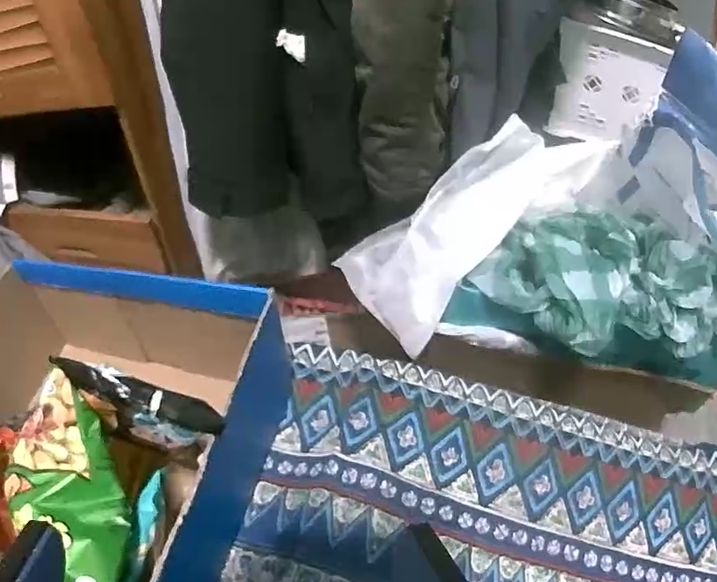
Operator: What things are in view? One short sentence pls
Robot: There's an open box of packets, a patterned fabric, hanging dark clothes, wooden furniture, a white plastic bag and a green checked cloth.
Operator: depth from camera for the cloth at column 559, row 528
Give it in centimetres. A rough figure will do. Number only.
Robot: 33
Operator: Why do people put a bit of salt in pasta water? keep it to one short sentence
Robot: It seasons the pasta as it cooks.
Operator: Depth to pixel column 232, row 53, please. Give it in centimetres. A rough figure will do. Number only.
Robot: 50
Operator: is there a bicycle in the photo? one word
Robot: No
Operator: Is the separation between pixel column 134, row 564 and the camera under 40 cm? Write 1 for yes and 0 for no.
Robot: 1
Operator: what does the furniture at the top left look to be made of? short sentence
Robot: It looks like it's made of brown wood.
